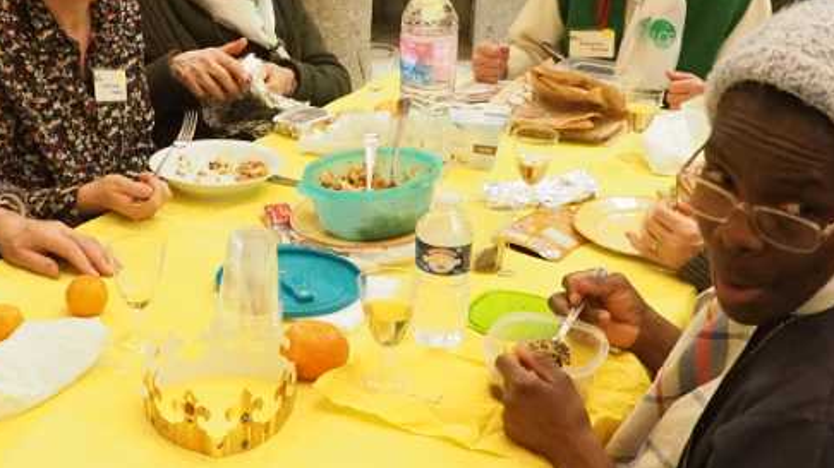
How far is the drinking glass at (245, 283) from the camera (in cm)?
169.3
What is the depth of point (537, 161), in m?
2.65
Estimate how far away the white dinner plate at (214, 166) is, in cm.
235.0
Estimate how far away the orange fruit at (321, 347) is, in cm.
166.3
